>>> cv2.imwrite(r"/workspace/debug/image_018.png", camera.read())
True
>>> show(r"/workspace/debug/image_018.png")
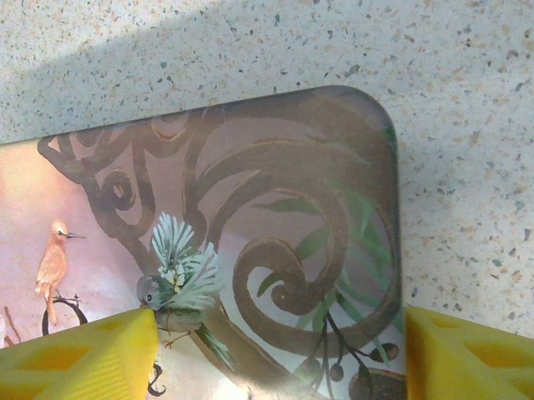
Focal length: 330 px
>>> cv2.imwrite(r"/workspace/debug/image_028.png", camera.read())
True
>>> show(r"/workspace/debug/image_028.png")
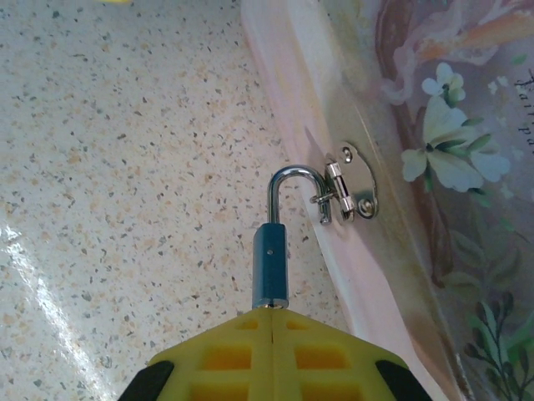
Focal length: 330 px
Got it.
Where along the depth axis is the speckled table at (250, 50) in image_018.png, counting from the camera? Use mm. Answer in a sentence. The depth is 167 millimetres.
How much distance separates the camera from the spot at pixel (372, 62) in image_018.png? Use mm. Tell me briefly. 145 millimetres from the camera.
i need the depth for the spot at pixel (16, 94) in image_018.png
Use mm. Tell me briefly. Approximately 245 millimetres.
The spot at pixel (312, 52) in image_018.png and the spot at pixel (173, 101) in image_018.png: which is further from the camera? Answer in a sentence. The farther one is the spot at pixel (173, 101) in image_018.png.
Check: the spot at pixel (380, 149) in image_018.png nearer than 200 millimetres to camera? yes
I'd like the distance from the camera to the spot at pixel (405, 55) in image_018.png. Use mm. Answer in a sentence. Its depth is about 139 millimetres.
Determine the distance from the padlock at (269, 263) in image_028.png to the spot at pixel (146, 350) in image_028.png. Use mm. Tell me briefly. Around 90 millimetres.
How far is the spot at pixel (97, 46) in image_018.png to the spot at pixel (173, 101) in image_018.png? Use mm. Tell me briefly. Around 73 millimetres.
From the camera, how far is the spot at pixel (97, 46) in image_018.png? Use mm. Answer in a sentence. That's 208 millimetres.
